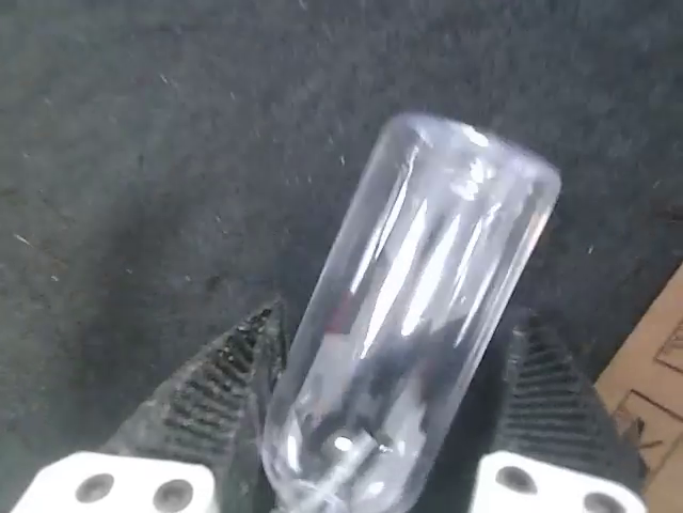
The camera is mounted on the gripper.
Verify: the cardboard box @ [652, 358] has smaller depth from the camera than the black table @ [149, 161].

Yes

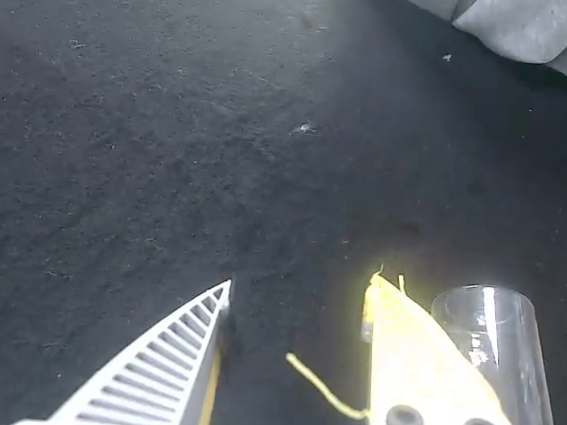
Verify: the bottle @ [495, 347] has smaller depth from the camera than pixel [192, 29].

Yes

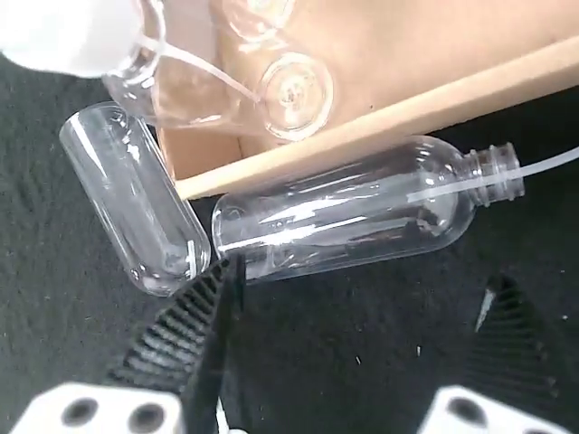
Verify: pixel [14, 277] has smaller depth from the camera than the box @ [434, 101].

No

